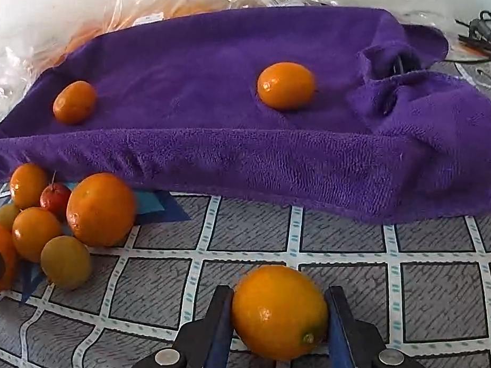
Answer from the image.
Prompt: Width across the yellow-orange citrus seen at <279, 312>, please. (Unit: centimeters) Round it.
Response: 3 centimeters

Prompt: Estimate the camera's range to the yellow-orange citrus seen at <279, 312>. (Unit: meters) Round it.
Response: 0.10 meters

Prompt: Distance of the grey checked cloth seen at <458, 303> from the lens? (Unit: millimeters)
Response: 114 millimeters

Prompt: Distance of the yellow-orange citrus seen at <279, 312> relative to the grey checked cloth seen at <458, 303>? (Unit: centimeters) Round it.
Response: 7 centimeters

